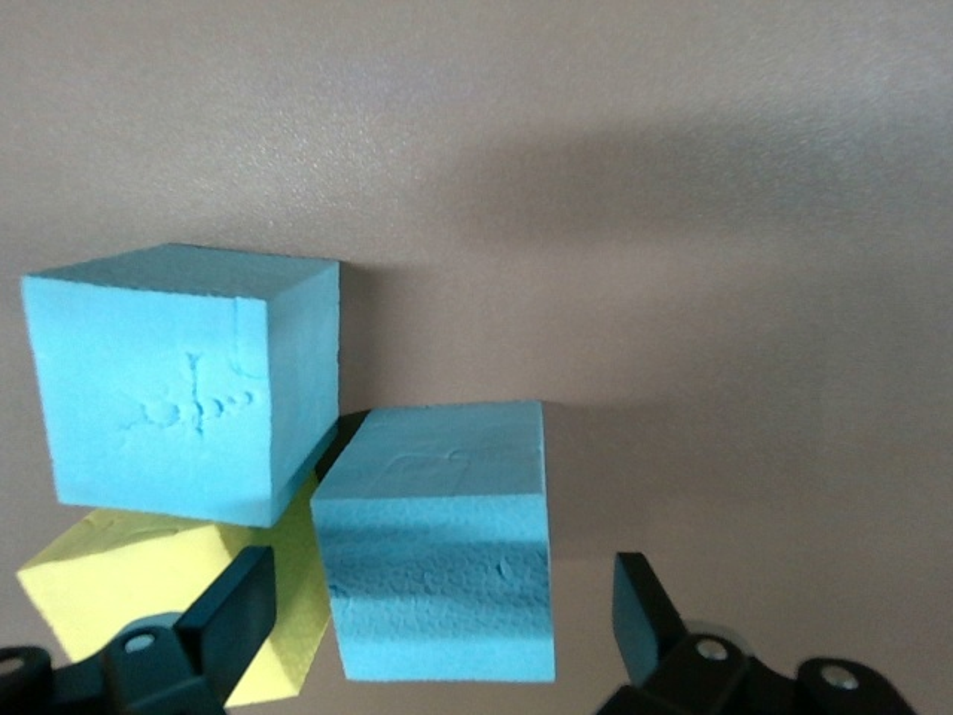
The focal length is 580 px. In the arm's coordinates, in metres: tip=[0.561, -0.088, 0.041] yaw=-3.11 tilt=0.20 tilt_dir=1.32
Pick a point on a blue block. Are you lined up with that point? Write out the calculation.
Blue block: pixel (428, 510)
Where the gripper would land: (444, 582)
Offset right in the picture ≈ -0.001 m
Offset up in the picture ≈ 0.031 m
Picture right, in the arm's axes = (cos(yaw), sin(yaw)) = (cos(-3.11), sin(-3.11)) = (-1.000, -0.032)
Picture up, in the arm's axes = (-sin(yaw), cos(yaw)) = (0.032, -1.000)
Move = offset right * picture right + offset up * picture up = -0.001 * (-1.000, -0.032) + 0.031 * (0.032, -1.000) = (0.002, -0.031) m
Target = tip + move = (0.561, -0.088) + (0.002, -0.031) = (0.563, -0.119) m
Length of the move = sqrt(0.002^2 + (-0.031)^2) = 0.031 m
Lined up (within 0.02 m)? 0.031 >= 0.02, so no
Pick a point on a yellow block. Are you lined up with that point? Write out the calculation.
Yellow block: pixel (124, 566)
Where the gripper would land: (444, 582)
Offset right in the picture ≈ -0.086 m
Offset up in the picture ≈ 0.011 m
Picture right, in the arm's axes = (cos(yaw), sin(yaw)) = (cos(-3.11), sin(-3.11)) = (-1.000, -0.032)
Picture up, in the arm's axes = (-sin(yaw), cos(yaw)) = (0.032, -1.000)
Move = offset right * picture right + offset up * picture up = -0.086 * (-1.000, -0.032) + 0.011 * (0.032, -1.000) = (0.086, -0.008) m
Target = tip + move = (0.561, -0.088) + (0.086, -0.008) = (0.647, -0.096) m
Length of the move = sqrt(0.086^2 + (-0.008)^2) = 0.086 m
Lined up (within 0.02 m)? 0.086 >= 0.02, so no
